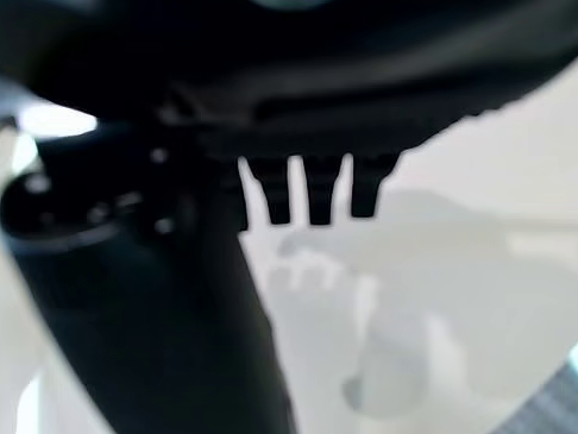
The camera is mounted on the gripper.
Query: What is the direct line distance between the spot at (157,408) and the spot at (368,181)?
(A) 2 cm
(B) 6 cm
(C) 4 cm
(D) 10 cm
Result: (D)
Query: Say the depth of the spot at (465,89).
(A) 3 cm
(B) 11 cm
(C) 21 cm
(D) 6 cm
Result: (D)
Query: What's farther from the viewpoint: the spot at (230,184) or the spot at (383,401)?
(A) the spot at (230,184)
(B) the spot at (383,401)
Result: (B)
